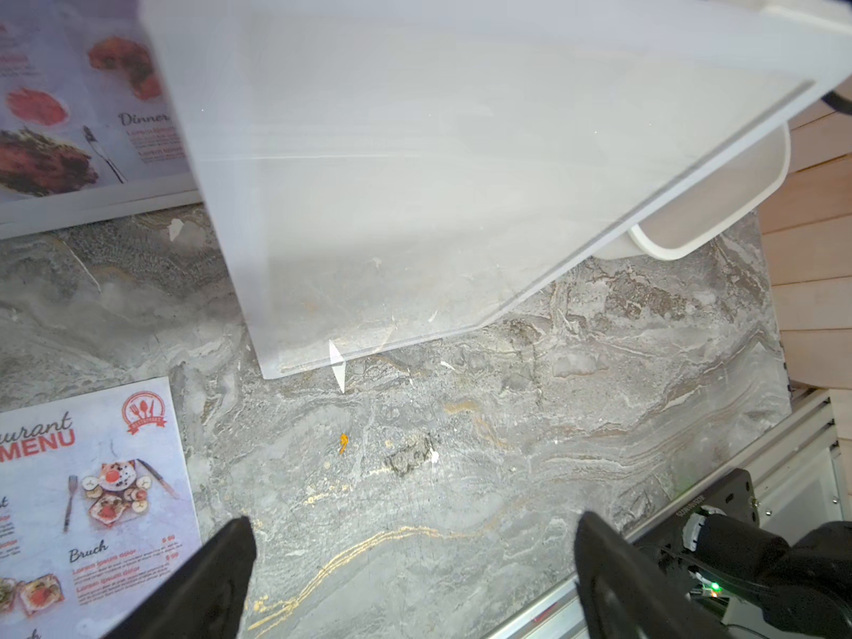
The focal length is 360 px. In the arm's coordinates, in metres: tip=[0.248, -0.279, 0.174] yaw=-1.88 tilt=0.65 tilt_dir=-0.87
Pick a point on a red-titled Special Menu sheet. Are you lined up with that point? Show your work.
Red-titled Special Menu sheet: at (54, 524)
Going straight down, the gripper lands at: (324, 422)
Offset right in the image ≈ -0.141 m
Offset up in the image ≈ -0.041 m
Image right, in the arm's axes = (cos(yaw), sin(yaw)) = (cos(-1.88), sin(-1.88)) = (-0.304, -0.953)
Image up, in the arm's axes = (-sin(yaw), cos(yaw)) = (0.953, -0.304)
Move = offset right × image right + offset up × image up = -0.141 × (-0.304, -0.953) + (-0.041) × (0.953, -0.304) = (0.004, 0.147) m
New position = tip + move = (0.248, -0.279) + (0.004, 0.147) = (0.252, -0.132) m
Distance to move = √(0.004² + 0.147²) = 0.147 m
Lined up (within 0.02 m)? 0.147 ≥ 0.02, so no
